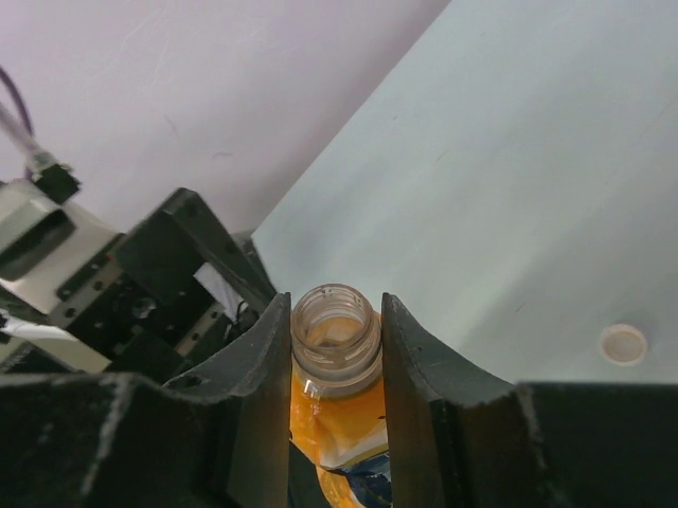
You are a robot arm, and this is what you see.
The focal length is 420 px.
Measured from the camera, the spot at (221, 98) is 690 mm away.
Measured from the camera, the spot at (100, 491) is 34 mm away.
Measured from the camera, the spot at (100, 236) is 241 mm away.
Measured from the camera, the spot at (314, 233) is 662 mm away.
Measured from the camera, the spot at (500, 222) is 448 mm away.
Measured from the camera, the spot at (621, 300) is 341 mm away.
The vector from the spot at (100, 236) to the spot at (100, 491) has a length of 243 mm.
